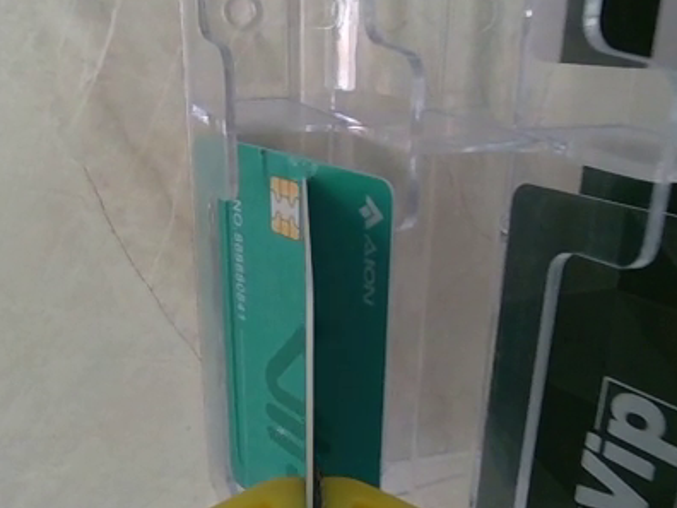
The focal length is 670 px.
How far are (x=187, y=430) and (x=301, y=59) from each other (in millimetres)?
94

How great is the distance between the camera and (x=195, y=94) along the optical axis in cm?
13.9

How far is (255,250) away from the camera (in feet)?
0.43

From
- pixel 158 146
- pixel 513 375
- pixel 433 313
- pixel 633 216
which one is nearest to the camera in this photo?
pixel 633 216

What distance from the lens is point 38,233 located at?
14.0 centimetres

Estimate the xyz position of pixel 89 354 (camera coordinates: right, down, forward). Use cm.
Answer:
(-5.8, 2.3, 15.3)

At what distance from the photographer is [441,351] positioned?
0.17 m

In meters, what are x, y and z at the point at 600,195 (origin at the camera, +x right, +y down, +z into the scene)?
(0.038, -0.008, 0.100)

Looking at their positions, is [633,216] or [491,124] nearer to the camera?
[633,216]

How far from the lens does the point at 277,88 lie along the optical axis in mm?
142

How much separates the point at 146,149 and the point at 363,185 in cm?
5.8

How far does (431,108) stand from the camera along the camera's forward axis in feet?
0.50

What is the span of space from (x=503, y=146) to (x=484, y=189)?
11mm

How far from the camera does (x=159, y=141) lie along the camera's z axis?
0.14 m

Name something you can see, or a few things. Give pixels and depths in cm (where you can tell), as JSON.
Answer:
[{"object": "clear tray", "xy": [279, 76]}, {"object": "thin card", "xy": [312, 366], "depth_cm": 12.3}]

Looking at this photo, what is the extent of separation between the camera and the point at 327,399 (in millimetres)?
123

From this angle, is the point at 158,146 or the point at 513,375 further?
the point at 158,146
